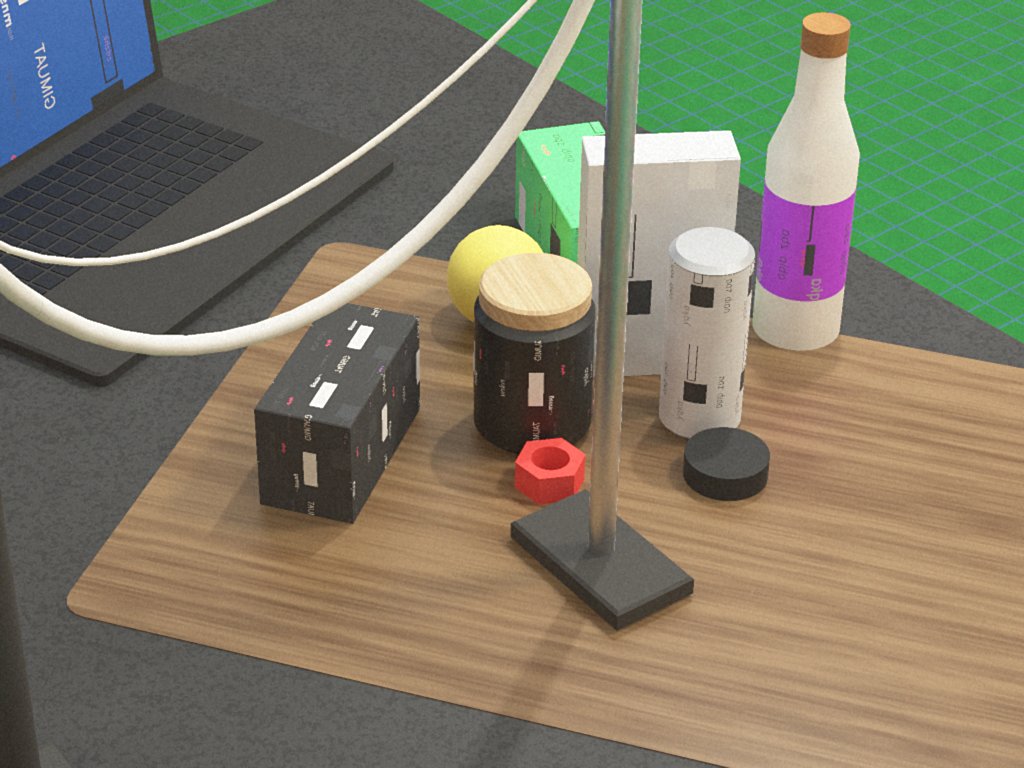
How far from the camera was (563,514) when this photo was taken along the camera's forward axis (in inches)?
56.21

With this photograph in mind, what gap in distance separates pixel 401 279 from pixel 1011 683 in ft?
1.792

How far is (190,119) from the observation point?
182.1cm

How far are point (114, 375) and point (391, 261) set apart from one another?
1.421 feet

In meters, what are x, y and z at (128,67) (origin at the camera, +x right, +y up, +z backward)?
(-0.300, 0.247, -1.840)

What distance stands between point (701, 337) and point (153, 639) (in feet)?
1.259

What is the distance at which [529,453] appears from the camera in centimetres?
146.8

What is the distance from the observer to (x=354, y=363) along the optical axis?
4.760ft

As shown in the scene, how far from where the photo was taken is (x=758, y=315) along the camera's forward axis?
160.5cm

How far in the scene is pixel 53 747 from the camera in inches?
49.64

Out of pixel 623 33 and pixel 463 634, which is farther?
pixel 463 634

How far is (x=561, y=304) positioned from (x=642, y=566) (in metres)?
0.171

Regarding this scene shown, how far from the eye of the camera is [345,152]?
178.5 cm

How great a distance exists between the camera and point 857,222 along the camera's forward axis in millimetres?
3258

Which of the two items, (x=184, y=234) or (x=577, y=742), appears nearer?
(x=577, y=742)

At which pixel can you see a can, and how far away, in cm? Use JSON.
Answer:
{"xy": [705, 330], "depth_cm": 145.9}

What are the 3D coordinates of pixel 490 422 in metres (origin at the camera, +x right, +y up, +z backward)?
(-0.014, -0.024, -1.491)

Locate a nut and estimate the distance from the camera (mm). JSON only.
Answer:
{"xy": [549, 470], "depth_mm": 1454}
